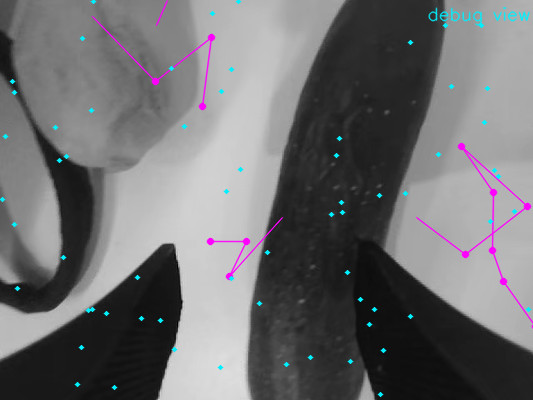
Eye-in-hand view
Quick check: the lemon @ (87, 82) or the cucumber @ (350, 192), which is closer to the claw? Weighing the lemon @ (87, 82) against the cucumber @ (350, 192), the one closer to the hand is the cucumber.
